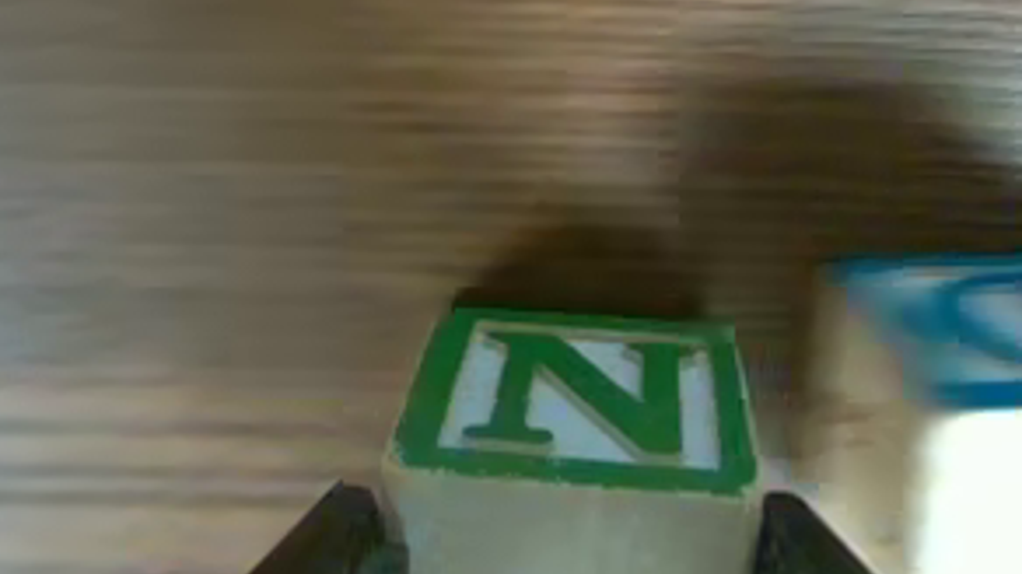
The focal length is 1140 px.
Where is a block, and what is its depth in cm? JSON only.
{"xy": [572, 449], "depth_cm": 8.6}
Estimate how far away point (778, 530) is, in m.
0.084
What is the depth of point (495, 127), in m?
0.110
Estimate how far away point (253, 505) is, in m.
0.120
